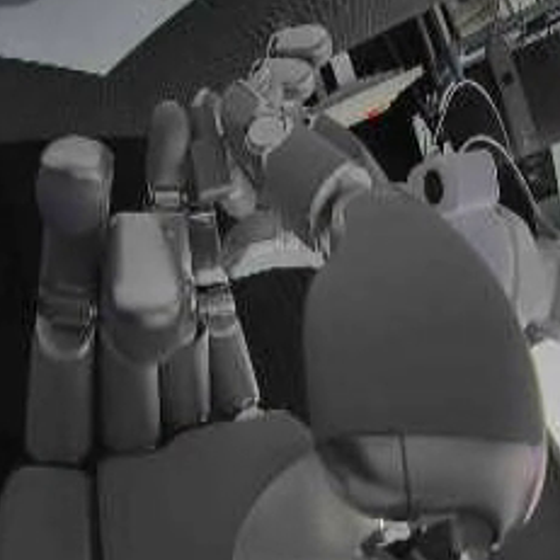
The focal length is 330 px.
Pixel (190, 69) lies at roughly 35 centimetres from the camera.
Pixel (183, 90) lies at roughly 41 centimetres from the camera.
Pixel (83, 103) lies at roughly 29 centimetres from the camera.
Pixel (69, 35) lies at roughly 18 centimetres from the camera.
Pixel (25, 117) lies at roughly 24 centimetres from the camera.
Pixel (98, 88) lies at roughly 28 centimetres from the camera.
